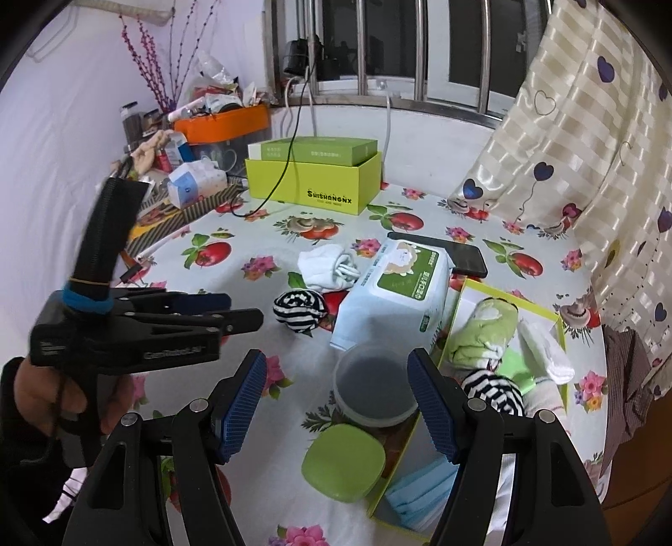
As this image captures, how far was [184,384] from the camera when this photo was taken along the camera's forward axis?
230mm

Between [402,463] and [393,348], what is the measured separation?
99mm

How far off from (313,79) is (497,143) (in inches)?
18.78

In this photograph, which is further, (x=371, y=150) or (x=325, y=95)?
(x=325, y=95)

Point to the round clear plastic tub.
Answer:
(374, 389)

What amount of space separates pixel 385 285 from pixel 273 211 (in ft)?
1.14

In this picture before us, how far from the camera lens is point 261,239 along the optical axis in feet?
1.39

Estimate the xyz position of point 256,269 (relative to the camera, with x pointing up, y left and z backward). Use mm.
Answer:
(24, 116, -367)

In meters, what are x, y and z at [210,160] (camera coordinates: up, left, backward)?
(0.360, 0.358, -0.616)

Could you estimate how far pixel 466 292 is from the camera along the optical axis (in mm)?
300

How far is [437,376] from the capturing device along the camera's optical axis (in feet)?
0.30

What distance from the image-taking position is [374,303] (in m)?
0.23

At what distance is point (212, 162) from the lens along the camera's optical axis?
1.959ft

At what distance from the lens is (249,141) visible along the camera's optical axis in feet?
2.09

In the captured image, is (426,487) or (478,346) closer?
(426,487)

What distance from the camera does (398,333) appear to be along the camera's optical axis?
0.716 ft

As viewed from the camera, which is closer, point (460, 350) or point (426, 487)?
point (426, 487)

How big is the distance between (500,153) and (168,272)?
0.65m
